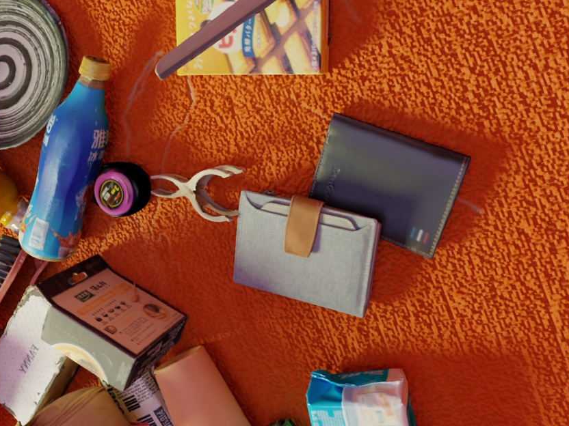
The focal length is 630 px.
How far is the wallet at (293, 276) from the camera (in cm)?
57.8
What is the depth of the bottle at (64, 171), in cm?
65.6
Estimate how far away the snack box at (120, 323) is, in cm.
64.1
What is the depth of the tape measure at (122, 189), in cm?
65.2
